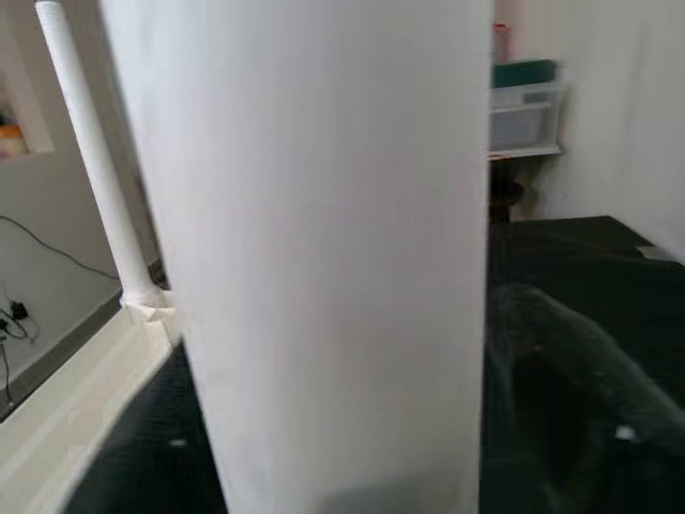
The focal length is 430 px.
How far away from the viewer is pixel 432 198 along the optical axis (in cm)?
6.5

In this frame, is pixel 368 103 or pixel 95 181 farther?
pixel 95 181

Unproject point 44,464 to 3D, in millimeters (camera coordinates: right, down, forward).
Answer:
(-260, 183, 378)

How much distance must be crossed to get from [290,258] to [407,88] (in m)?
0.032

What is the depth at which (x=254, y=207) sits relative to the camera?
2.73 inches

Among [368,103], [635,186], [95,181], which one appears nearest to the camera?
[368,103]

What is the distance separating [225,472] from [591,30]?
1.034m

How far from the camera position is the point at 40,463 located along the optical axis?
0.379m

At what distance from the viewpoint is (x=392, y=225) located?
0.067 meters

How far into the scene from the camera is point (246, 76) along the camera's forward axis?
0.061 meters

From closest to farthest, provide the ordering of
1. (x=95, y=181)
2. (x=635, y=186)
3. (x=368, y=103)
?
(x=368, y=103), (x=95, y=181), (x=635, y=186)

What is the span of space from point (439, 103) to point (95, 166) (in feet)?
1.711

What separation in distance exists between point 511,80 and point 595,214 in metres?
0.319

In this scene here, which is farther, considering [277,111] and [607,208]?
[607,208]

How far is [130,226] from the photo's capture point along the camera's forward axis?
1.775ft

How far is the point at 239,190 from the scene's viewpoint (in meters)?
0.069

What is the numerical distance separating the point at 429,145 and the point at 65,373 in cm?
52.7

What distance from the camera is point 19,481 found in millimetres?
363

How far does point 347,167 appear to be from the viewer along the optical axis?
0.063m

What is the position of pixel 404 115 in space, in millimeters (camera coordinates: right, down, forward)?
(9, -20, 62)

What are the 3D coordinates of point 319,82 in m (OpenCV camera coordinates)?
(-0.003, -0.024, 0.061)

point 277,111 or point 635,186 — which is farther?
point 635,186
